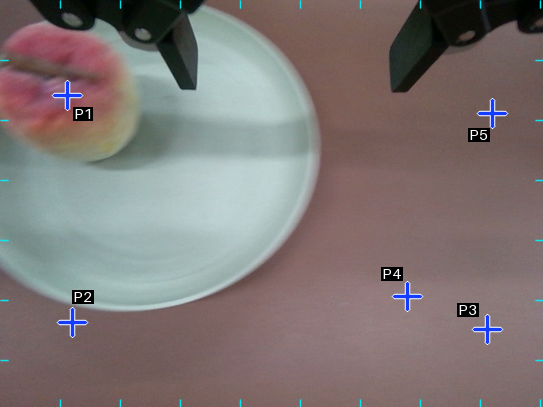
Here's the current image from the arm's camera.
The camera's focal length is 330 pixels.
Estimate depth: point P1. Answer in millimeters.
173
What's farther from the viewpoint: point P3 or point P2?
point P3
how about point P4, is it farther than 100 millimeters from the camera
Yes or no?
Yes
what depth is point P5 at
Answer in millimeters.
294
